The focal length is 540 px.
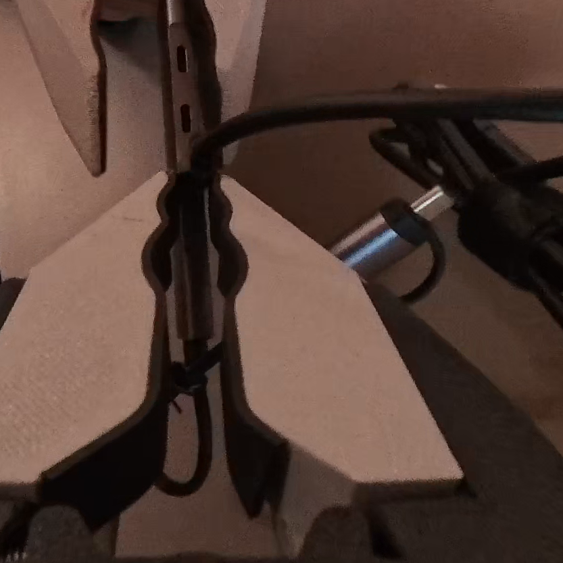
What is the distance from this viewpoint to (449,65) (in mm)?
247

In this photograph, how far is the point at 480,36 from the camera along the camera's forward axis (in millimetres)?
249

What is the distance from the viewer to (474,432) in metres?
0.077

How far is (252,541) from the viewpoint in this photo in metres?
0.222

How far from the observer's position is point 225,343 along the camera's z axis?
0.084 meters

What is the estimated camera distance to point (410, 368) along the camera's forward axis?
8.5 cm

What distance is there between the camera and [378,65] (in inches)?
9.70

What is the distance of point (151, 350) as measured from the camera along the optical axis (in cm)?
8.1
